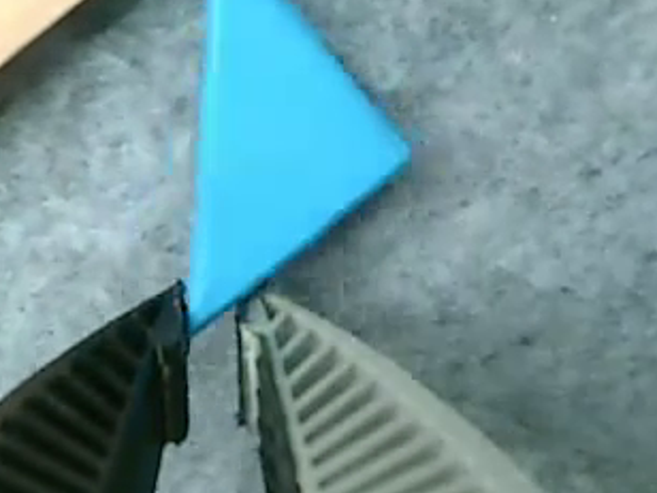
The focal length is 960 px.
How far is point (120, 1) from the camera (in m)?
0.112
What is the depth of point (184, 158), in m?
0.122
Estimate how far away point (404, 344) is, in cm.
13.5
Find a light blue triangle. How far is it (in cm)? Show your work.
Pixel: (280, 133)
Edge pixels: (198, 126), (404, 139)
Span in the image = √((404 − 198)² + (139 − 126)²) = 206 px
Physical span ≈ 2.4 cm
Depth = focal length × physical span ÷ span in the image = 960 × 2.4 ÷ 206 = 11.2 cm
